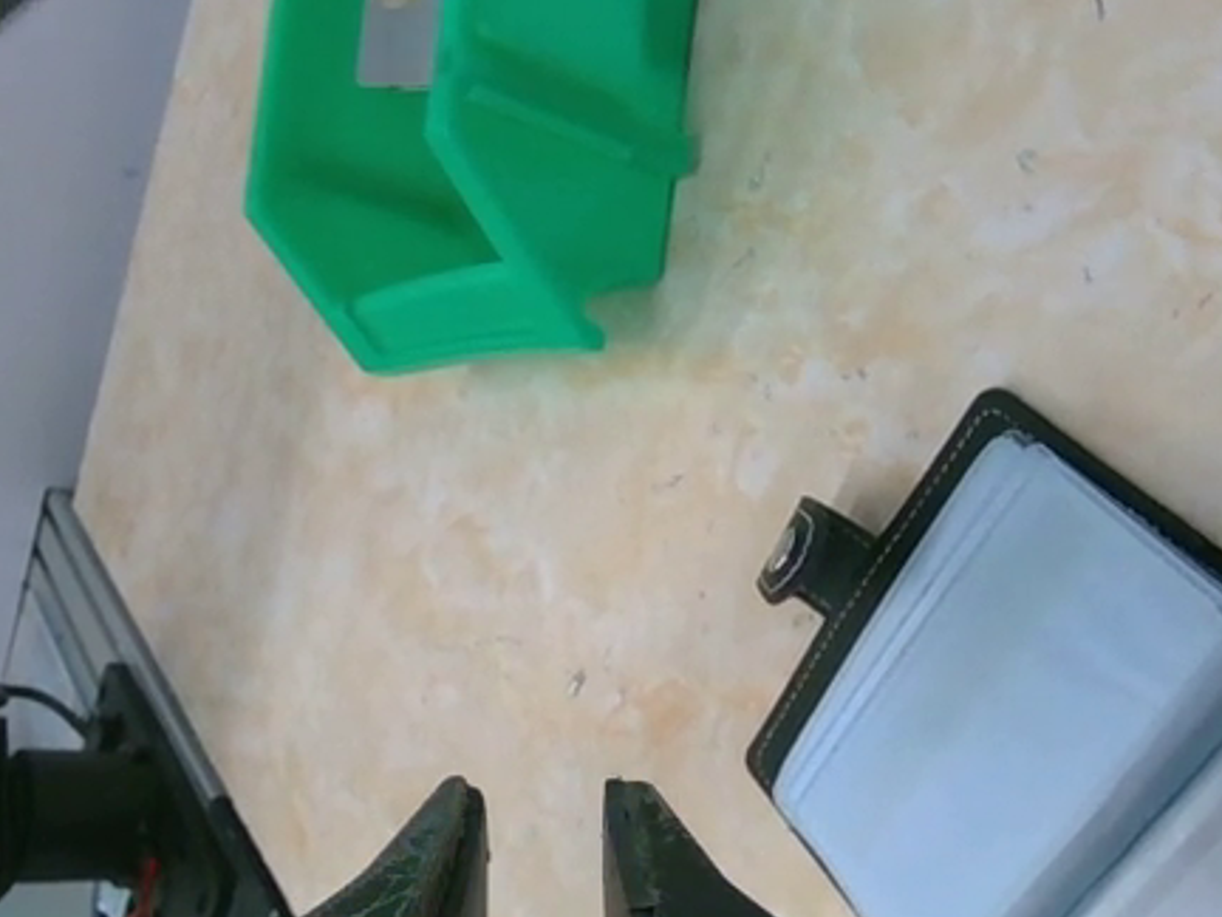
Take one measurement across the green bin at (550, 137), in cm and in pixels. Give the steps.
Physical size: about 12.7 cm
Opposite edges: (253, 159), (691, 159)
Size in the image = 691 - 253 = 438 px
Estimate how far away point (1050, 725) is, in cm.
22.3
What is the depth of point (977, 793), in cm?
23.3
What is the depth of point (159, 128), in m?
0.71
